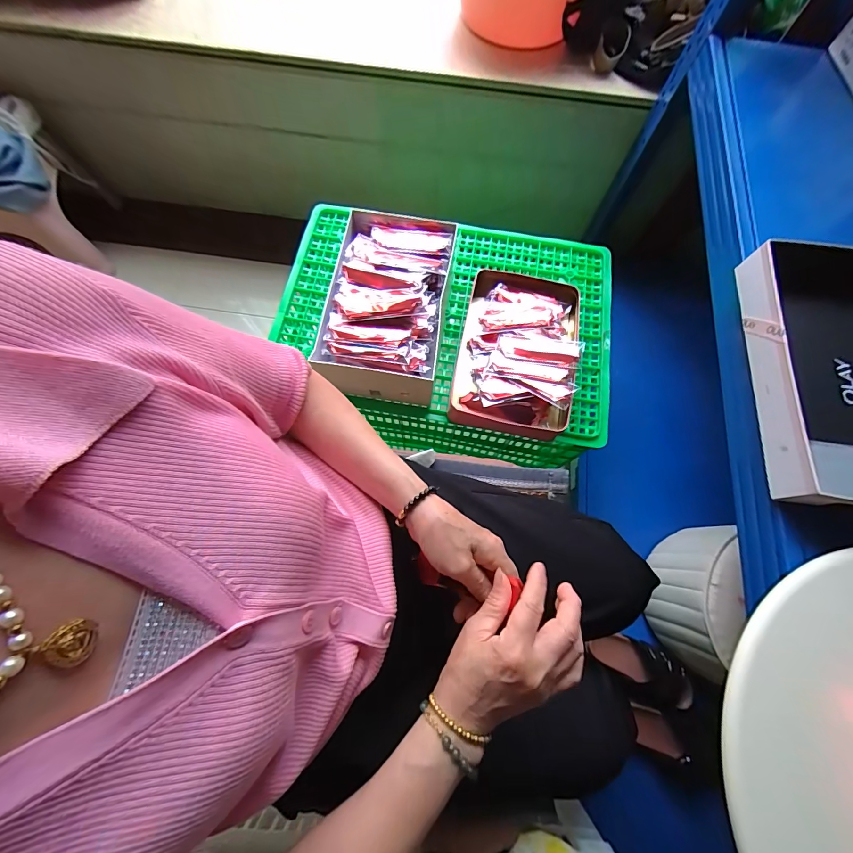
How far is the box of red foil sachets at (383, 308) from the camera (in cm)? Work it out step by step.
Edges: (392, 214), (365, 397)
Actual size: about 33.3 cm
Apparent size = sqrt((392 - 365)^2 + (397 - 214)^2) = 185 px
Focal length: about 370 px
Distance from the camera = focal length * actual size / apparent size = 370 * 33.3 / 185 = 66.6 cm
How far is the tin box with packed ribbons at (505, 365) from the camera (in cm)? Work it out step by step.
Edges: (534, 277), (504, 433)
Actual size: about 29.3 cm
Apparent size = sqrt((534 - 504)^2 + (433 - 277)^2) = 159 px
Distance from the camera = focal length * actual size / apparent size = 370 * 29.3 / 159 = 68.2 cm
